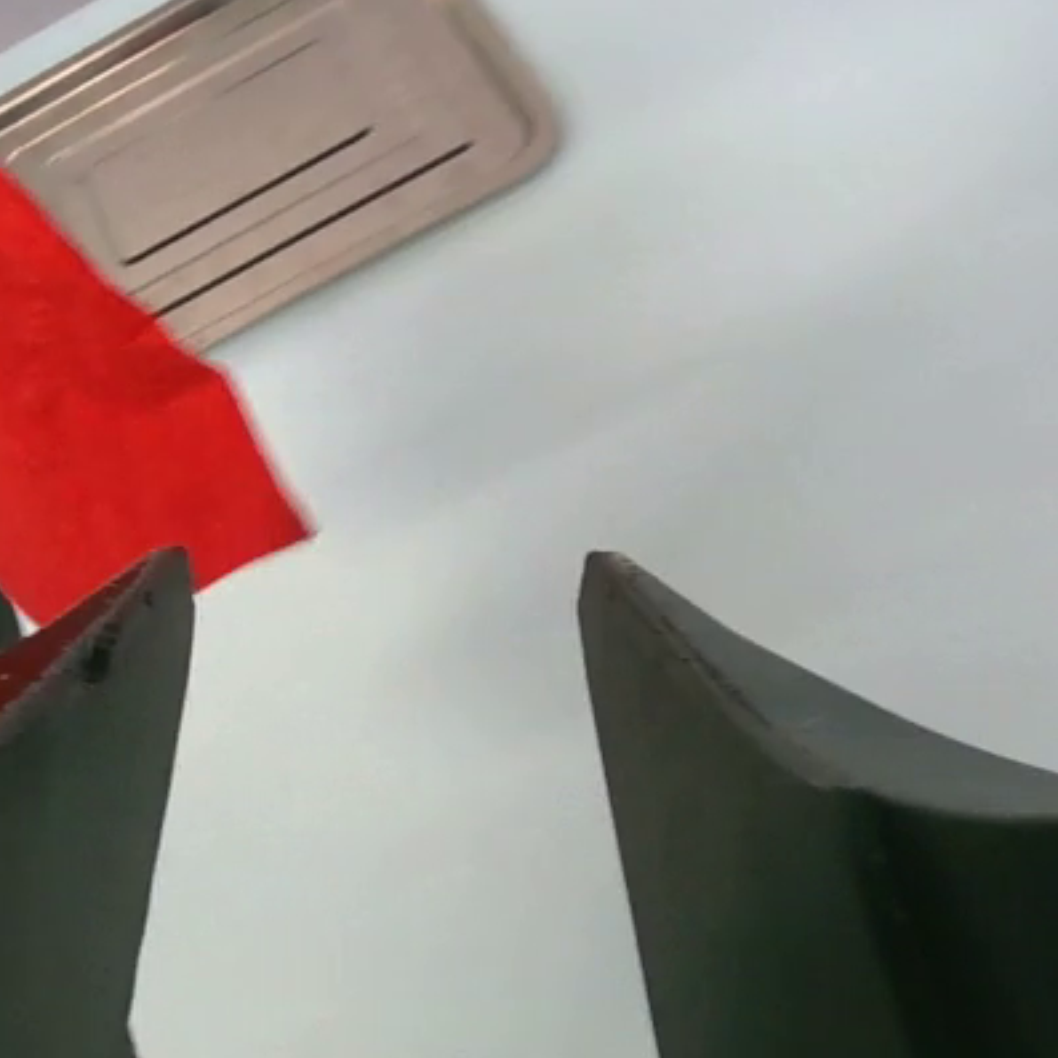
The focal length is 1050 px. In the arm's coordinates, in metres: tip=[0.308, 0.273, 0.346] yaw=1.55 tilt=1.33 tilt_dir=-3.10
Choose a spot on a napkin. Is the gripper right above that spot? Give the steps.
Napkin: pixel (35, 366)
Going straight down, the gripper lands at: (580, 812)
Offset right in the image ~ -0.062 m
Offset up in the image ~ 0.042 m
Image right, in the arm's axes = (cos(yaw), sin(yaw)) = (cos(1.55), sin(1.55)) = (0.021, 1.000)
Image up, in the arm's axes = (-sin(yaw), cos(yaw)) = (-1.000, 0.021)
Move = offset right * image right + offset up * image up = -0.062 * (0.021, 1.000) + 0.042 * (-1.000, 0.021) = (-0.043, -0.061) m
Target = tip + move = (0.308, 0.273) + (-0.043, -0.061) = (0.265, 0.212) m
Length of the move = sqrt((-0.043)**2 + (-0.061)**2) = 0.075 m
Lined up (within 0.02 m)? 0.075 >= 0.02, so no
